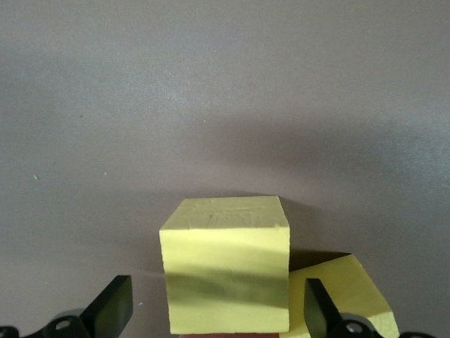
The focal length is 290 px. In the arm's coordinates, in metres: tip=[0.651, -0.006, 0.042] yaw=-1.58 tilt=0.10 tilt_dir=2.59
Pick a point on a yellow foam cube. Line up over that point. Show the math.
Yellow foam cube: at (225, 245)
Spot straight below the gripper: (218, 293)
Gap right in the picture ≈ 0.006 m
Gap up in the picture ≈ 0.034 m
Picture right, in the arm's axes = (cos(yaw), sin(yaw)) = (cos(-1.58), sin(-1.58)) = (-0.009, -1.000)
Picture up, in the arm's axes = (-sin(yaw), cos(yaw)) = (1.000, -0.009)
Move = gap right * picture right + gap up * picture up = 0.006 * (-0.009, -1.000) + 0.034 * (1.000, -0.009) = (0.034, -0.006) m
Target = tip + move = (0.651, -0.006) + (0.034, -0.006) = (0.685, -0.012) m
Length of the move = sqrt(0.034^2 + (-0.006)^2) = 0.035 m
Already lined up (within 0.02 m)? 0.035 >= 0.02, so no
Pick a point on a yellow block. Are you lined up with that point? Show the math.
Yellow block: at (353, 292)
Spot straight below the gripper: (218, 293)
Gap right in the picture ≈ 0.076 m
Gap up in the picture ≈ -0.002 m
Picture right, in the arm's axes = (cos(yaw), sin(yaw)) = (cos(-1.58), sin(-1.58)) = (-0.009, -1.000)
Picture up, in the arm's axes = (-sin(yaw), cos(yaw)) = (1.000, -0.009)
Move = gap right * picture right + gap up * picture up = 0.076 * (-0.009, -1.000) + (-0.002) * (1.000, -0.009) = (-0.003, -0.076) m
Target = tip + move = (0.651, -0.006) + (-0.003, -0.076) = (0.648, -0.082) m
Length of the move = sqrt((-0.003)^2 + (-0.076)^2) = 0.076 m
Lined up (within 0.02 m)? 0.076 >= 0.02, so no
